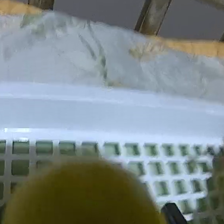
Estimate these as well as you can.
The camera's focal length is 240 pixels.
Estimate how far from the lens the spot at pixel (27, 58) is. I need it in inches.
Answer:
7.3 inches
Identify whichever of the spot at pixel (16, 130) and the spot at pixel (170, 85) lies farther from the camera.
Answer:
the spot at pixel (170, 85)
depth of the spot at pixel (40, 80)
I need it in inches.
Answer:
6.9 inches
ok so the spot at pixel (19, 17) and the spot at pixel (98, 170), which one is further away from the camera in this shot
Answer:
the spot at pixel (19, 17)
